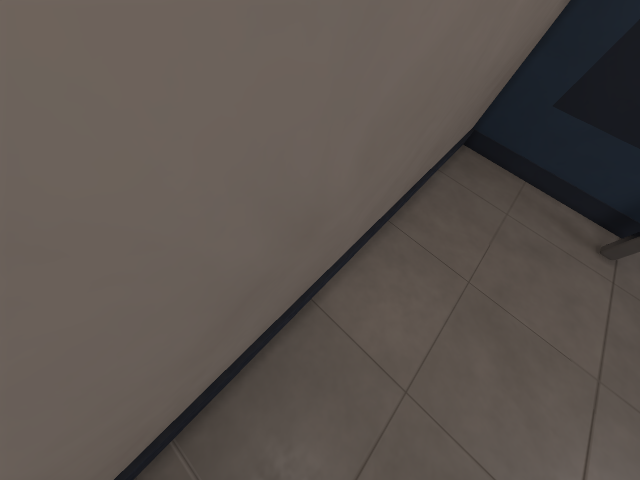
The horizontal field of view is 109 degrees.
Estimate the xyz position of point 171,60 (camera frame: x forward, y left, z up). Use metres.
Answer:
(0.109, 0.071, 0.086)

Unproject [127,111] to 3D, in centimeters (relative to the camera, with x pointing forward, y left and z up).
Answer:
(10.9, 9.3, 6.2)

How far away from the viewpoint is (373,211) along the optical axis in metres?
0.81

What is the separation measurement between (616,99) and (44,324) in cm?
202.8

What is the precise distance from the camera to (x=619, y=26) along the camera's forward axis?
0.99 meters

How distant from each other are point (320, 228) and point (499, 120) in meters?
1.68

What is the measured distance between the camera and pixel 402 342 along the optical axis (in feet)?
2.99

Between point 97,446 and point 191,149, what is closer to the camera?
point 191,149

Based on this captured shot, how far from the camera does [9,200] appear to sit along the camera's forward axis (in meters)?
0.10

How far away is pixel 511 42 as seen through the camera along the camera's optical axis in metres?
0.67

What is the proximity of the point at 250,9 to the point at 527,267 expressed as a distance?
1.57 m

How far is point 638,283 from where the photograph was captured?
1229 mm

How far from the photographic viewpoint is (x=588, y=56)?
108.9 cm

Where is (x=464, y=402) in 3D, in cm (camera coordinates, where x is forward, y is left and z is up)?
(83.5, -53.2, -59.8)

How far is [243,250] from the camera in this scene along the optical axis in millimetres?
285

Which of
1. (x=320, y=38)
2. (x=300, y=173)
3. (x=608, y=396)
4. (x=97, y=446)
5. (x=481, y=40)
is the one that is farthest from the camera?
(x=608, y=396)

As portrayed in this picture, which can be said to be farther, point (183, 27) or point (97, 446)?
point (97, 446)

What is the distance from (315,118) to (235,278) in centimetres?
23.0

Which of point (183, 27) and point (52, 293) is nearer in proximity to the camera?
point (183, 27)

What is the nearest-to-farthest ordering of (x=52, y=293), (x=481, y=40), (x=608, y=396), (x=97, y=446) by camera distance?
(x=52, y=293)
(x=97, y=446)
(x=481, y=40)
(x=608, y=396)

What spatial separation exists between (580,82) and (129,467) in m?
2.32

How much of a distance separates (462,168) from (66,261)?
184.8cm

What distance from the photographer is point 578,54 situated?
3.623 feet
